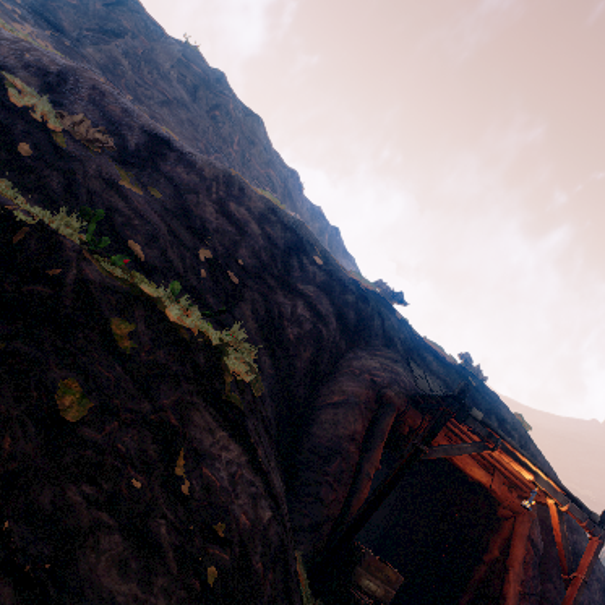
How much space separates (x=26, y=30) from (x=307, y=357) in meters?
22.2

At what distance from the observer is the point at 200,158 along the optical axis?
51.9ft

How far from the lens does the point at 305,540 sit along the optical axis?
8.99 m

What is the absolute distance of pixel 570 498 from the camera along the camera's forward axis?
10474mm

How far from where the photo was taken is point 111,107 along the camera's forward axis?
15.9 m

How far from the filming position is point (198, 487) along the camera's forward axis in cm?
450

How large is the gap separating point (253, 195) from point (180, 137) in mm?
18596

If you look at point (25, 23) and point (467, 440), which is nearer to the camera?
point (467, 440)

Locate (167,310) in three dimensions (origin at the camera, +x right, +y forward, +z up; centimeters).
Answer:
(-155, 631, -14)

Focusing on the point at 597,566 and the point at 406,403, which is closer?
the point at 406,403

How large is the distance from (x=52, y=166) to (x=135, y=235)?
1845mm

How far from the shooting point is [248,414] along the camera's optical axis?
638 cm

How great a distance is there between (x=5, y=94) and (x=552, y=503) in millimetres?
13702

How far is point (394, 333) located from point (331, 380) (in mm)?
3951

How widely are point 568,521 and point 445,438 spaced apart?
6036 millimetres

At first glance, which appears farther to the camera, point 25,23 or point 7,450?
point 25,23

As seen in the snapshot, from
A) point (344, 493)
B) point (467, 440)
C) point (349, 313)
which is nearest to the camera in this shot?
point (344, 493)

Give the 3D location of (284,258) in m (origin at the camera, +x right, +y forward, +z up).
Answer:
(-0.40, 14.26, 1.09)

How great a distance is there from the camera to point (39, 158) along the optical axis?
1006 centimetres

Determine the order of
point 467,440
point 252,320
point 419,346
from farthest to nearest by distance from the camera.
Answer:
point 419,346
point 467,440
point 252,320

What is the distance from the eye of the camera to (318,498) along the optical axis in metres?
9.60

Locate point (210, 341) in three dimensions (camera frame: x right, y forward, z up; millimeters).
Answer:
(-1111, 6539, -520)

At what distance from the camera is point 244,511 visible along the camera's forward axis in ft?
15.2
